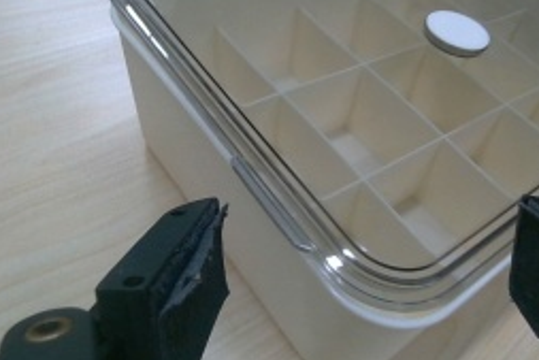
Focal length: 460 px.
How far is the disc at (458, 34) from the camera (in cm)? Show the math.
Real size: about 3.3 cm
Endpoints: (427, 19), (484, 48)
Size in the image = sqrt((484 - 427)^2 + (48 - 19)^2) = 64 px
Distance from the camera = focal length * real size / size in the image = 460 * 3.3 / 64 = 23.7 cm
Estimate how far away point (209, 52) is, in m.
0.260
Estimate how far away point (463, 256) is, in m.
0.151
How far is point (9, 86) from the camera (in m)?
0.261
